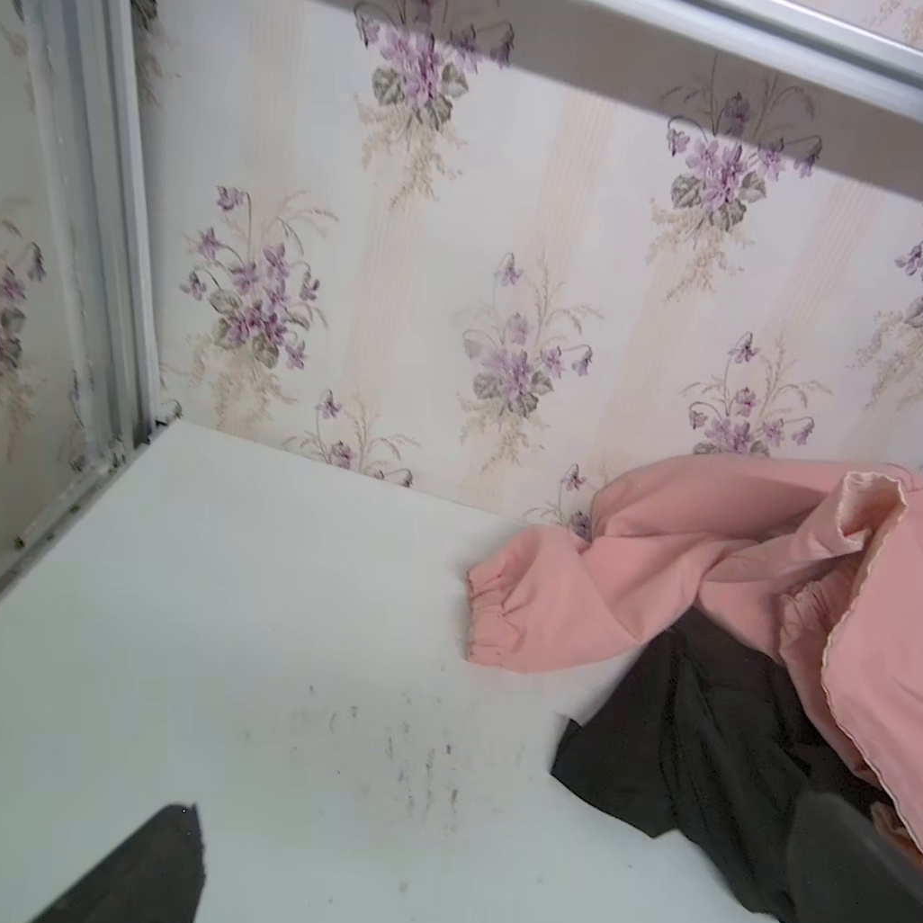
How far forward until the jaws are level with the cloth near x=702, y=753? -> 21.4 centimetres
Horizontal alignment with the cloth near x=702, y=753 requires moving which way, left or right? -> Right
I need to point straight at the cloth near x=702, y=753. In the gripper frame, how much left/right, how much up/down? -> 13.3 centimetres to the right, 22.9 centimetres down
